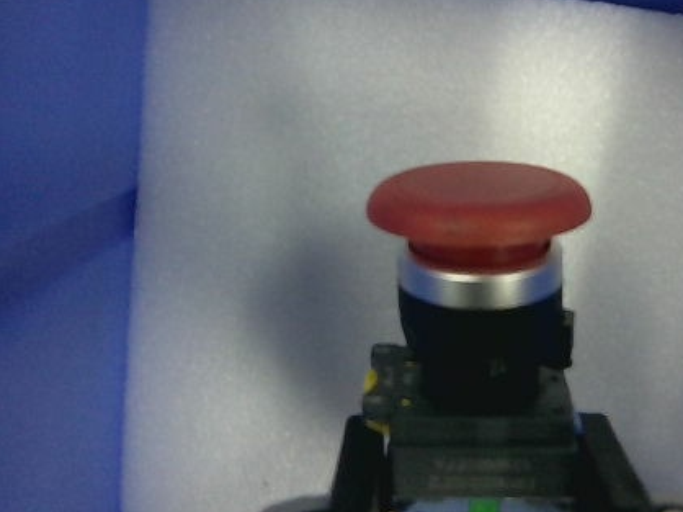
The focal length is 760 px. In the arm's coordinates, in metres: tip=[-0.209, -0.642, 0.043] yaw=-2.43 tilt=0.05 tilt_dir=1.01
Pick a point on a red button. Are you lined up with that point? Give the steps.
Red button: pixel (479, 205)
Where the gripper would land: (475, 460)
Error right in the picture ≈ 0.001 m
Error up in the picture ≈ 0.057 m
Picture right, in the arm's axes = (cos(yaw), sin(yaw)) = (cos(-2.43), sin(-2.43)) = (-0.757, -0.653)
Picture up, in the arm's axes = (-sin(yaw), cos(yaw)) = (0.653, -0.757)
Move = error right × picture right + error up × picture up = 0.001 × (-0.757, -0.653) + 0.057 × (0.653, -0.757) = (0.036, -0.044) m
Target = tip + move = (-0.209, -0.642) + (0.036, -0.044) = (-0.173, -0.686) m
Length of the move = √(0.036² + (-0.044)²) = 0.057 m
Lined up (within 0.02 m)? 0.057 ≥ 0.02, so no
